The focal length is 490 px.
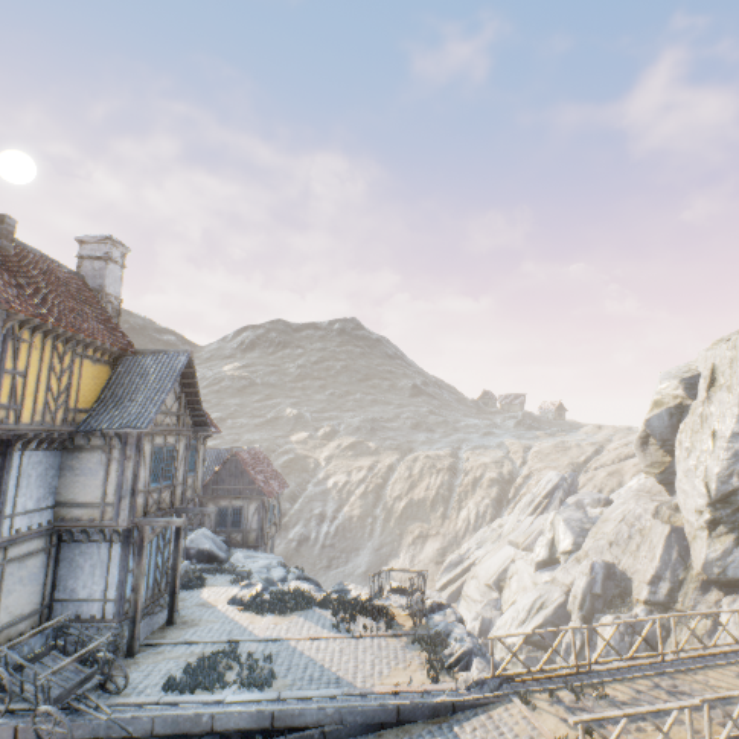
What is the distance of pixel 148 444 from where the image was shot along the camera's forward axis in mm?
17675

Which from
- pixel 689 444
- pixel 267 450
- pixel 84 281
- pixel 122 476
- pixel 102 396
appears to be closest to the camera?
pixel 122 476

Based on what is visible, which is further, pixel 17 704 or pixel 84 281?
pixel 84 281

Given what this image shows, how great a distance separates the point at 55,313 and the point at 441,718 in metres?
15.5

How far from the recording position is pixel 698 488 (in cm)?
2728

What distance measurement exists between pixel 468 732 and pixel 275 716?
4.80 meters

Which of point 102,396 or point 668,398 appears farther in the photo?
point 668,398

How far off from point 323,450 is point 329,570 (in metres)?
30.0

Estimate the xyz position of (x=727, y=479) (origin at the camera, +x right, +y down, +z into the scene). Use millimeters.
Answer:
(19543, 5985, 25268)

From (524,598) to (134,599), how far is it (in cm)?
2913

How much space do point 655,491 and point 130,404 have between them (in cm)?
3623

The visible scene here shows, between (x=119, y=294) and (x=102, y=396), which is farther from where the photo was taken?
(x=119, y=294)

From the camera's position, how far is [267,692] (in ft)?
45.7

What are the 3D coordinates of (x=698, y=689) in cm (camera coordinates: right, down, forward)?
(885, 856, 1281)

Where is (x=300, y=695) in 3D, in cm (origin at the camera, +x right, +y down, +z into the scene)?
(-171, 850, 1345)

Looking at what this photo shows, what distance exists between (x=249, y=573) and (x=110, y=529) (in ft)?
31.2

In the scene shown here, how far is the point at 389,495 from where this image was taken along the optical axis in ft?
213

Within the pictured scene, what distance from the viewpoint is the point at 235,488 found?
32376 mm

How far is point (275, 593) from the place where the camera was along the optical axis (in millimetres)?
20796

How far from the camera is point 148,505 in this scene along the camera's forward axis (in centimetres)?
1771

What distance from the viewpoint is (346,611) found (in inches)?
759

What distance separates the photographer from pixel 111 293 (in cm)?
2080

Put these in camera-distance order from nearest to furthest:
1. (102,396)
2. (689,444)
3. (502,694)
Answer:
(502,694), (102,396), (689,444)
